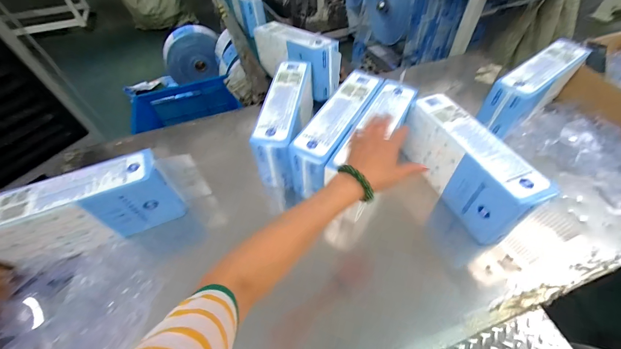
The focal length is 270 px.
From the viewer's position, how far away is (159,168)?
54.5cm

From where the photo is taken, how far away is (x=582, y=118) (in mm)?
715

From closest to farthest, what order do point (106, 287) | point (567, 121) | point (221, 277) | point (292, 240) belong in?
1. point (221, 277)
2. point (292, 240)
3. point (106, 287)
4. point (567, 121)

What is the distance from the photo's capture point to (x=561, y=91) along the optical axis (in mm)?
794

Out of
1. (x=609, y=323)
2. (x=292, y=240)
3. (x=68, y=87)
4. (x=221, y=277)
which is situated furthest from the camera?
(x=609, y=323)

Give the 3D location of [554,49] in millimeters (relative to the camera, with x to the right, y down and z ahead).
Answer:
(659, -339, 723)

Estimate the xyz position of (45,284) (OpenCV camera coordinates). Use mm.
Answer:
(-518, 216, 525)

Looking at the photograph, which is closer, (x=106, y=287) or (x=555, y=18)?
(x=106, y=287)

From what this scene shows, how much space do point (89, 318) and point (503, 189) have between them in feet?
2.573

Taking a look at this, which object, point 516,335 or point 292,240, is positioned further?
point 516,335

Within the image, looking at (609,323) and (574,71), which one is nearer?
(574,71)

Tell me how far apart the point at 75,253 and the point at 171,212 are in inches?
7.82

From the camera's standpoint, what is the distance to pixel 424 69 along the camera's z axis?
143.3 cm

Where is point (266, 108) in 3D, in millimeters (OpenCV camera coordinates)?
(-103, -154, 623)

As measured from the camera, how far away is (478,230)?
1.827 feet

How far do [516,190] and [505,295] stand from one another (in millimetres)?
210

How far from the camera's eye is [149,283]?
21.54 inches

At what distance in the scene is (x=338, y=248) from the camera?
0.696 metres

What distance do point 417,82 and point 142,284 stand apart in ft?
4.956

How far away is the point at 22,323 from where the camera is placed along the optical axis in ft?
1.601

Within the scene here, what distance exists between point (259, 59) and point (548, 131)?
2.936ft

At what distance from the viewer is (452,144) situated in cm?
55.2

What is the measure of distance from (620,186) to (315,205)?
773 mm
